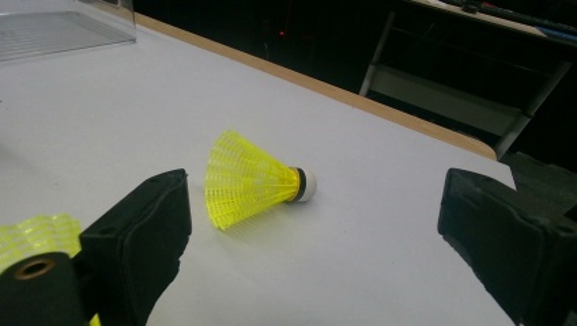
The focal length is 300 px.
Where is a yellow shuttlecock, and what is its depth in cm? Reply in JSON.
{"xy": [238, 186], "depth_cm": 22.4}
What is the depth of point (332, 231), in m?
0.220
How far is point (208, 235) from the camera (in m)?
0.196
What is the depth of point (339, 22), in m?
1.567
